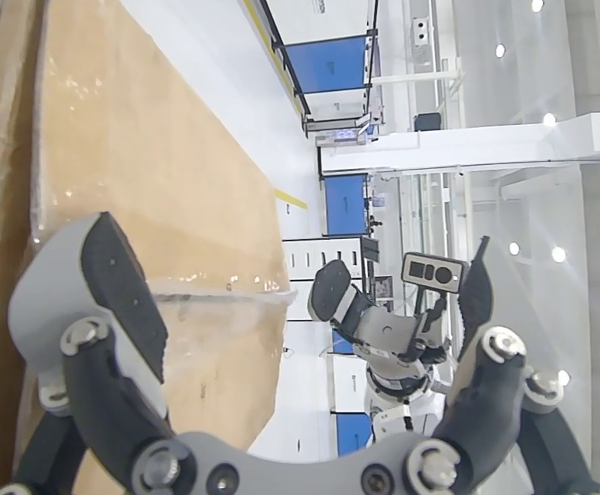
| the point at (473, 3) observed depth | 17 ft. |
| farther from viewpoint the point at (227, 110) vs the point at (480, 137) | The point at (480, 137). |
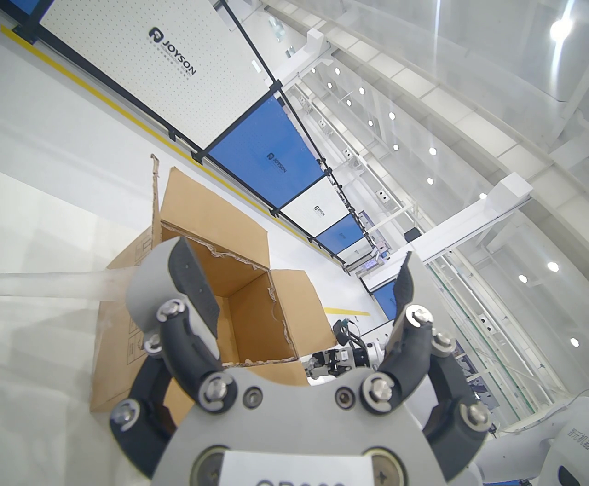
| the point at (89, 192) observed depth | 4 ft. |
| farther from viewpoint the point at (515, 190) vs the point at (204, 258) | The point at (515, 190). |
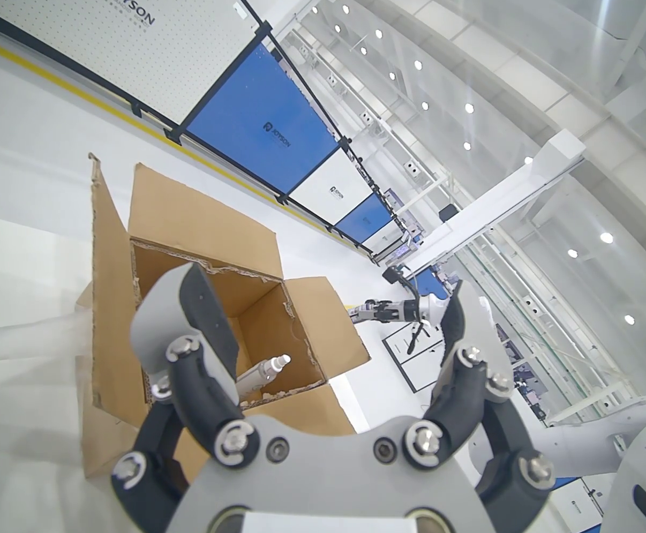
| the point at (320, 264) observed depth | 10 ft. |
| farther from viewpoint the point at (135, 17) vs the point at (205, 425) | The point at (135, 17). |
